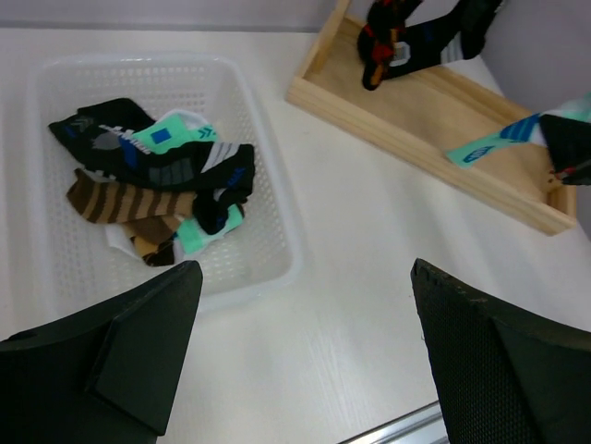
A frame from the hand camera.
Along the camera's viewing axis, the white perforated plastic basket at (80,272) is forty centimetres out.
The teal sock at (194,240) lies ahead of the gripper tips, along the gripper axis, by nineteen centimetres.
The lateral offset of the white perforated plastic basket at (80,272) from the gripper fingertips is twenty-five centimetres left.
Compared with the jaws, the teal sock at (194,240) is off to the left.
